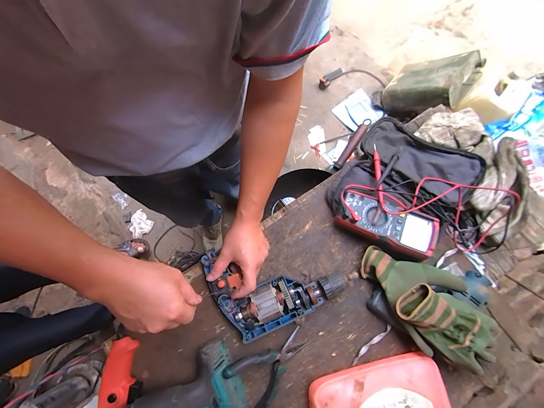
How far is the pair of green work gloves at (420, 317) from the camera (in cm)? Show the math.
Edges: (377, 247), (479, 374)
True size ≈ 28.4 cm
Size in pixels = √((479 - 377)² + (374 - 247)²) = 163 px
Focal length ≈ 230 px
Distance from the camera = focal length × true size / size in pixels = 230 × 28.4 / 163 = 40.1 cm
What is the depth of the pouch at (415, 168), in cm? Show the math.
Edges: (337, 184), (478, 184)
True size ≈ 29.2 cm
Size in pixels = 478 - 337 = 141 px
Distance from the camera = focal length × true size / size in pixels = 230 × 29.2 / 141 = 47.6 cm
